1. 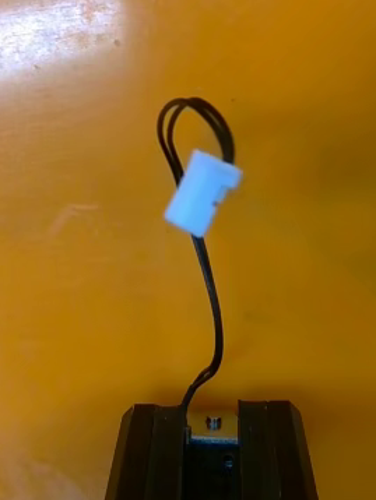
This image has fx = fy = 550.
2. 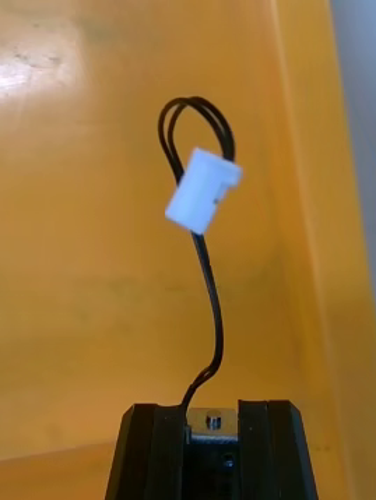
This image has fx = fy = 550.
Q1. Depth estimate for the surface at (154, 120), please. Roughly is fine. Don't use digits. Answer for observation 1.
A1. ninety-nine millimetres

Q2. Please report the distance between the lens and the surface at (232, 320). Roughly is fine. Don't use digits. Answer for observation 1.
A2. one hundred seven millimetres

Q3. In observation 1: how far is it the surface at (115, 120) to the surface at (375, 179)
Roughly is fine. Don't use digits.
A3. forty-nine millimetres

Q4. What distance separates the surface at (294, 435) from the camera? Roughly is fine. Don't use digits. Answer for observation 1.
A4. ninety-seven millimetres

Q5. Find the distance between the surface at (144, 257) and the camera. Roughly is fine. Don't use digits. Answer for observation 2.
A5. two hundred twenty-five millimetres

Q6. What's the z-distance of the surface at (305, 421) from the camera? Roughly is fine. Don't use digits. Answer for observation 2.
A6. two hundred thirty-six millimetres

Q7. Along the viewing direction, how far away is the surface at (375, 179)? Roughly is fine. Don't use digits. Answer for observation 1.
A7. ninety-nine millimetres

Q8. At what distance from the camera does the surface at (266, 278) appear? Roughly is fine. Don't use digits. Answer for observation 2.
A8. two hundred twenty-five millimetres

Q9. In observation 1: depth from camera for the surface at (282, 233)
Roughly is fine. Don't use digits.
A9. one hundred two millimetres

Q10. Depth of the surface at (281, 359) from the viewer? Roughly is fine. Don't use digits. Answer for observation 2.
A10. two hundred thirty-six millimetres

